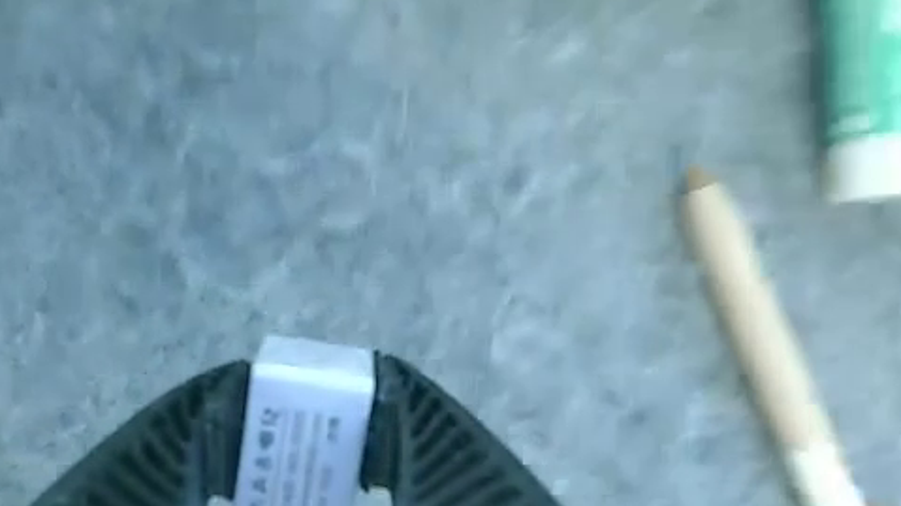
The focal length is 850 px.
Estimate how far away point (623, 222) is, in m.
0.205
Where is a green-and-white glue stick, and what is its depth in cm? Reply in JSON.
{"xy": [869, 38], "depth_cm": 19.6}
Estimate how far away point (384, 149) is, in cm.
20.7
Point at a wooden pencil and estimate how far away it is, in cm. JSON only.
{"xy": [779, 386], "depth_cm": 19.6}
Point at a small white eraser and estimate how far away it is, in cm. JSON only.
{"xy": [292, 478], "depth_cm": 11.6}
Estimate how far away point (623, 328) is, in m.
0.204
